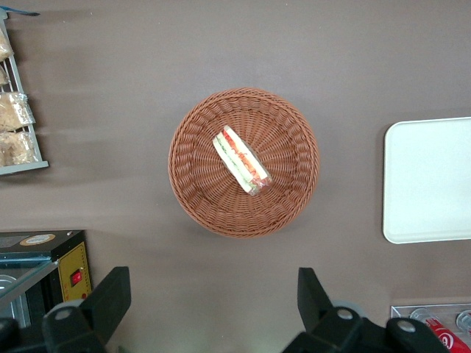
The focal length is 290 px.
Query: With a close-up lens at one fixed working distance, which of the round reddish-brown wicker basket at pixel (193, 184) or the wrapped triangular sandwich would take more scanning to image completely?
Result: The round reddish-brown wicker basket
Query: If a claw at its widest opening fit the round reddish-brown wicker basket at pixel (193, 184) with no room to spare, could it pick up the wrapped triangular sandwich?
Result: Yes
